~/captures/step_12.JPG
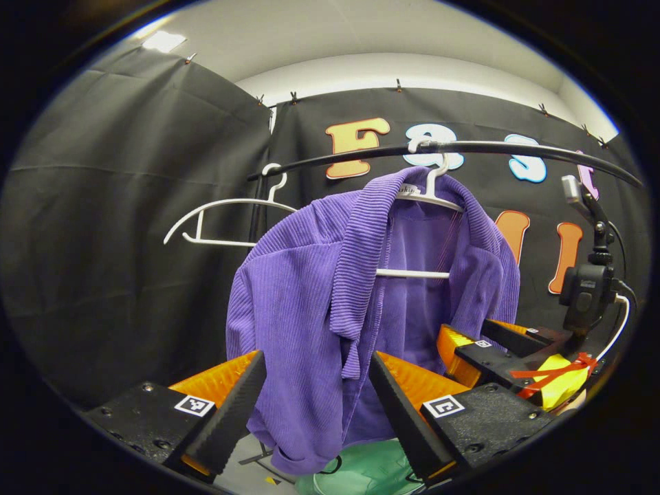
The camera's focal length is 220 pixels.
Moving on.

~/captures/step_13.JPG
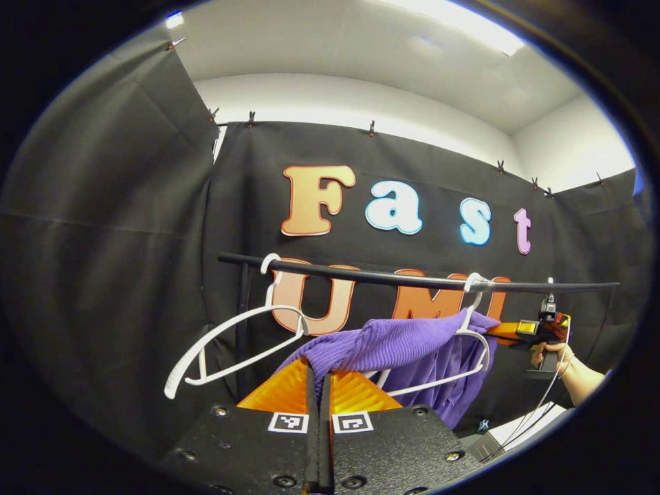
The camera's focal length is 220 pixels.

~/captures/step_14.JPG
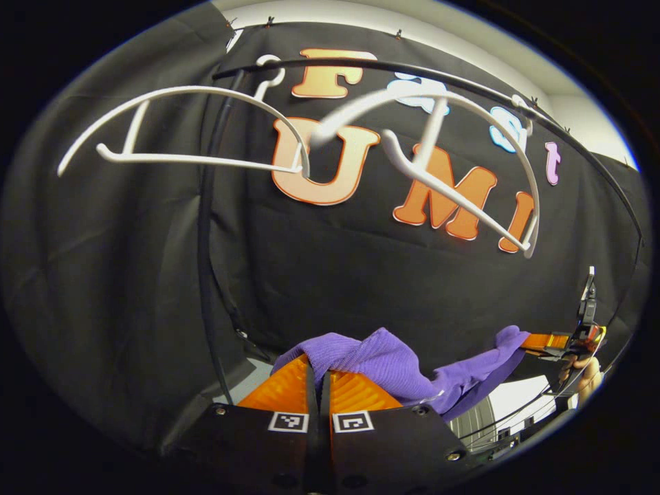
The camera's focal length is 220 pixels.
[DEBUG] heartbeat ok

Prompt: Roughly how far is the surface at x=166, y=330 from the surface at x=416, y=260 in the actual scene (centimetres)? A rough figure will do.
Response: 95 centimeters

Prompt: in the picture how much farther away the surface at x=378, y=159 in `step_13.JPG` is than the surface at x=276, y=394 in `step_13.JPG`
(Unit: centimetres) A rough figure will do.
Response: 73 centimeters

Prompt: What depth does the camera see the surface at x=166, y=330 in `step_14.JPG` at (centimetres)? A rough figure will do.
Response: 56 centimeters

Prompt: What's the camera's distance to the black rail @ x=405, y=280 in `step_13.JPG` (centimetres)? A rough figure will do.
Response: 28 centimeters

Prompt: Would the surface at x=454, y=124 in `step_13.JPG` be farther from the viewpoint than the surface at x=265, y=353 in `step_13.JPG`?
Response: Yep

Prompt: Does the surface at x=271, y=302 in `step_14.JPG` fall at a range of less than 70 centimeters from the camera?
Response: Nope

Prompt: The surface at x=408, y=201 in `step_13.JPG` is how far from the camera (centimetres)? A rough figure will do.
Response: 79 centimeters

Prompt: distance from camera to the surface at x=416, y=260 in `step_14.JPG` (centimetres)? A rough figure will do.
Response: 75 centimeters

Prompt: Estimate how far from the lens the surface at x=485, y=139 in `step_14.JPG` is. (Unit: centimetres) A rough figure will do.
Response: 55 centimeters

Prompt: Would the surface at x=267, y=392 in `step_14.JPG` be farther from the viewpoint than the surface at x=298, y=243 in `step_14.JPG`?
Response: Nope

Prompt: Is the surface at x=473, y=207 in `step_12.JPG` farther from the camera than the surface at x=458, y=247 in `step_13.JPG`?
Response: Nope

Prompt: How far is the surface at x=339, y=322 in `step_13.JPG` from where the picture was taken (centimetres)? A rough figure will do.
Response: 71 centimeters

